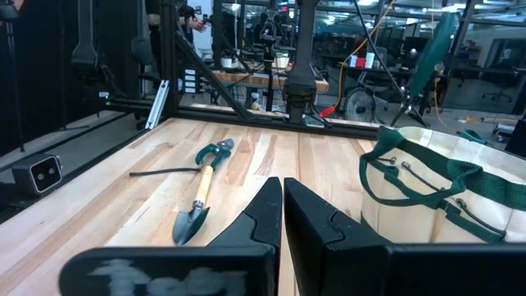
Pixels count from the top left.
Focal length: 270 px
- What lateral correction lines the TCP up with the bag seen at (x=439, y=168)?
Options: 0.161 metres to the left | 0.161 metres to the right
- 0.161 metres to the right
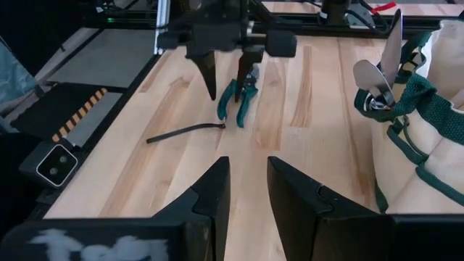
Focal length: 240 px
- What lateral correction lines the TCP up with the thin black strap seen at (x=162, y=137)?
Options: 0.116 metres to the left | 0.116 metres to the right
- 0.116 metres to the left
